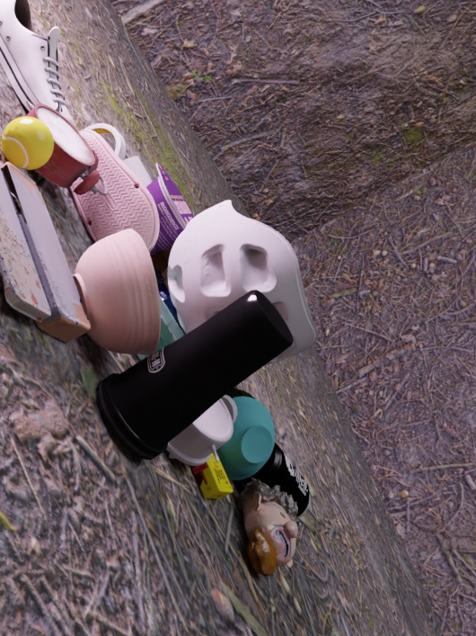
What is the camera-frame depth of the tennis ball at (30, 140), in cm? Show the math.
Opposite edges: (27, 115), (27, 170)
True span across the line of sight ≈ 6.8 cm
Apparent span = 170 - 115 = 55 px
Focal length ≈ 820 px
Depth = focal length · true span / apparent span = 820 · 6.8 / 55 = 101.4 cm
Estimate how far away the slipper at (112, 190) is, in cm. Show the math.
Opposite edges: (93, 130), (93, 240)
True span across the line of sight ≈ 16.2 cm
Apparent span = 240 - 130 = 110 px
Depth = focal length · true span / apparent span = 820 · 16.2 / 110 = 120.8 cm
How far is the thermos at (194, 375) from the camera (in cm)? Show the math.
Opposite edges: (106, 429), (286, 323)
True span across the line of sight ≈ 23.0 cm
Apparent span = √((286 - 106)² + (429 - 323)²) = 209 px
Depth = focal length · true span / apparent span = 820 · 23.0 / 209 = 90.2 cm
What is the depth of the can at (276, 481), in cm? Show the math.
Opposite edges: (262, 466), (307, 508)
True span across the line of sight ≈ 9.7 cm
Apparent span = √((307 - 262)² + (508 - 466)²) = 62 px
Depth = focal length · true span / apparent span = 820 · 9.7 / 62 = 128.3 cm
